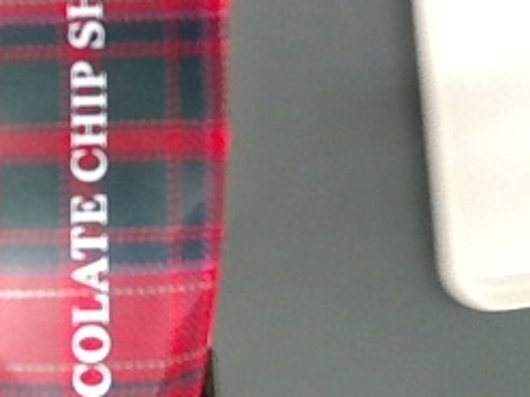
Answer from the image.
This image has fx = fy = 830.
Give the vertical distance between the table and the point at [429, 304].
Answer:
approximately 0.000 m
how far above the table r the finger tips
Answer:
approximately 0.314 m
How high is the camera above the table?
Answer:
approximately 0.459 m
